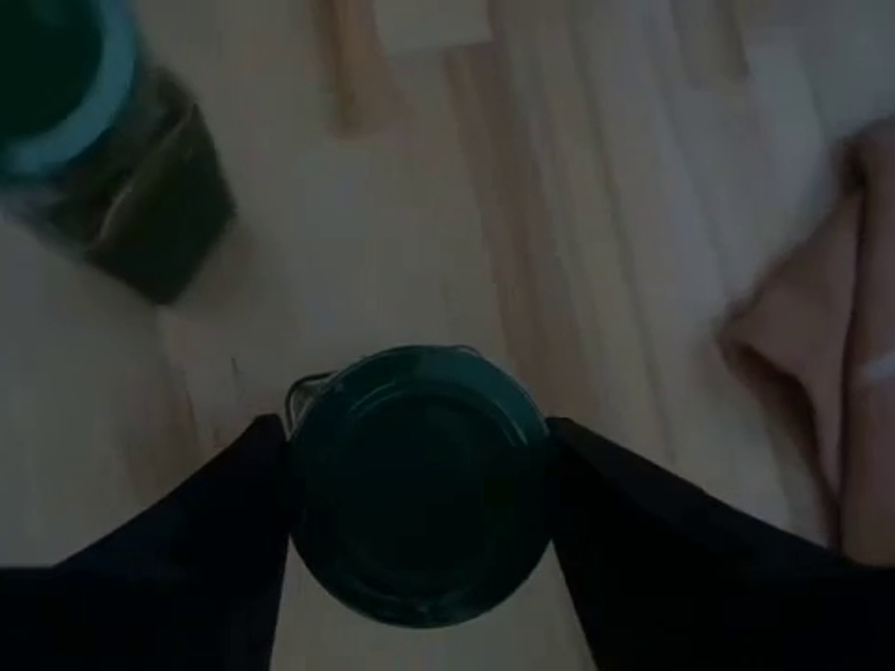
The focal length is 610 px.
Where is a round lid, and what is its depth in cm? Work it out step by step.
Position in the image: (422, 437)
Edges: (421, 347), (421, 627)
Apparent span = 627 - 347 = 280 px
Physical span: about 4.4 cm
Distance = focal length * physical span / apparent span = 610 * 4.4 / 280 = 9.6 cm
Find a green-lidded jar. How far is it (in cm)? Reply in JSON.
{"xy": [6, 90], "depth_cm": 9.5}
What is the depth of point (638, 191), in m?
0.224
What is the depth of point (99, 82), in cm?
9.7
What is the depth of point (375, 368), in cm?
9.5
